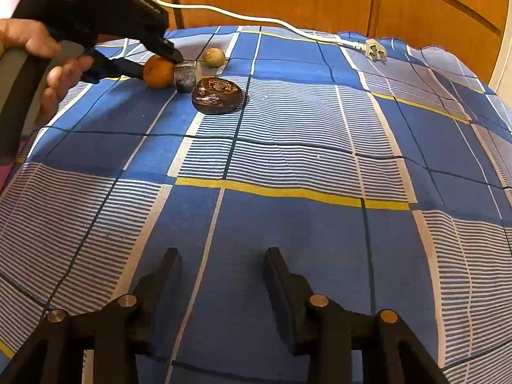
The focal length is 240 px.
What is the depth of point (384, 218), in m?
0.129
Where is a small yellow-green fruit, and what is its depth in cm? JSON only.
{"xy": [214, 58], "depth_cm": 26.1}
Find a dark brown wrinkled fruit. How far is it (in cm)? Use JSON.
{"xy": [216, 96], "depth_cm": 19.7}
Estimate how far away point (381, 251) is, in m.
0.116
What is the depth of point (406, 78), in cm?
24.8
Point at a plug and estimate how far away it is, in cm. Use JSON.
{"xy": [372, 49], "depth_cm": 27.2}
